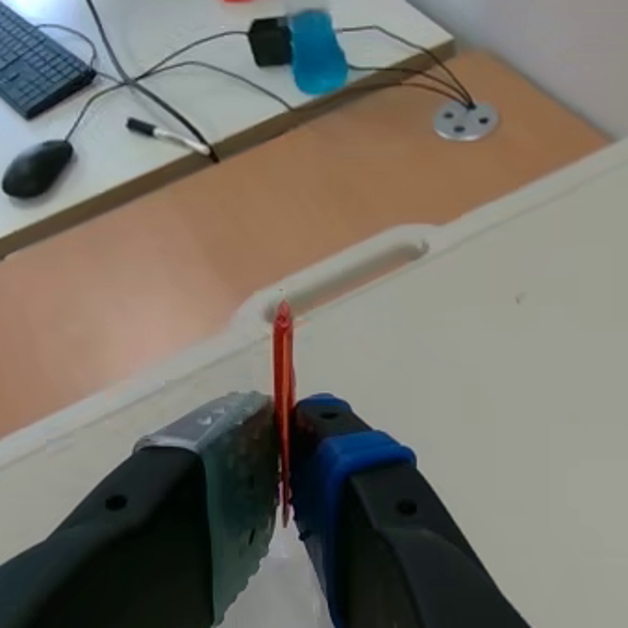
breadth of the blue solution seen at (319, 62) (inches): 2.3
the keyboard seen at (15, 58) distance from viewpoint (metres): 1.021
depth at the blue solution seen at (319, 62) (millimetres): 877
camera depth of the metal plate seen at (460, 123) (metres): 0.826
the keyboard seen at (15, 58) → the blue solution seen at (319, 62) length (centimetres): 46.9
